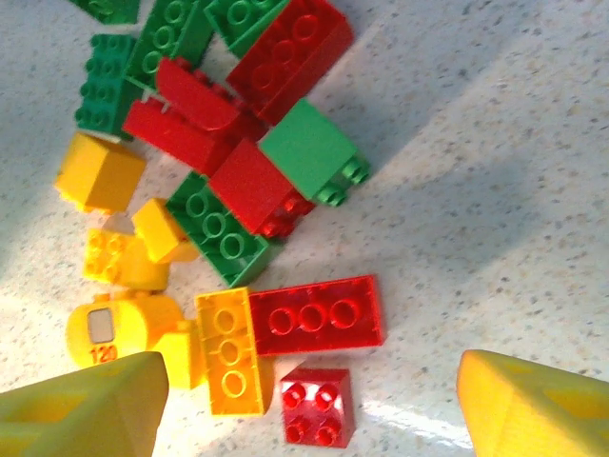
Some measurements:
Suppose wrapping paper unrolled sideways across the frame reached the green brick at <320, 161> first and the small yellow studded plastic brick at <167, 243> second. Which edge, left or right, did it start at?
Right.

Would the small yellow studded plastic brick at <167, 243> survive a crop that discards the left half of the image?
No.

